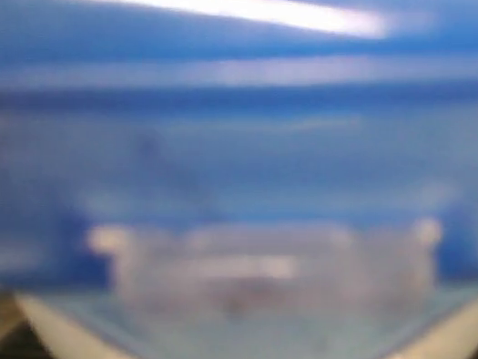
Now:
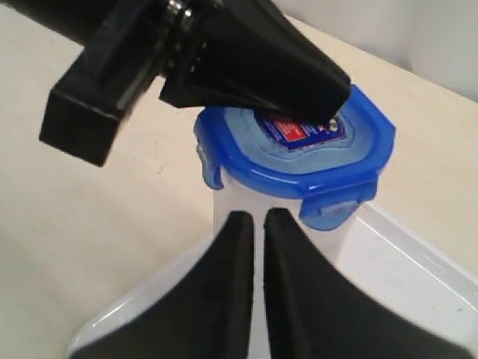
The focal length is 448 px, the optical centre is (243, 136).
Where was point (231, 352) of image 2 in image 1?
on the gripper
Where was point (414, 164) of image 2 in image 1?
out of view
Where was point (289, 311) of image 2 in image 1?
on the gripper
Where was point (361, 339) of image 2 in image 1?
on the gripper
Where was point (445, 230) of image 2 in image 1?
out of view
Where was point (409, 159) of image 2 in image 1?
out of view
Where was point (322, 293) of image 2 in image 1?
on the gripper
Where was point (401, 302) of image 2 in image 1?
out of view
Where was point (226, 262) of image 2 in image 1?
on the gripper
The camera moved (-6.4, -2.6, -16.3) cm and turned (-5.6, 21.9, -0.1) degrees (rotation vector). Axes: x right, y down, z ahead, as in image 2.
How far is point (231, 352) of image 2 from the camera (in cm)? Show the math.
Match in image 1: it moves with the camera, so can't triangulate
Depth by eye ≈ 5.5 cm
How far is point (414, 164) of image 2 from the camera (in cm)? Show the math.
Match in image 1: out of view, so can't triangulate
Depth by eye ≈ 46.5 cm
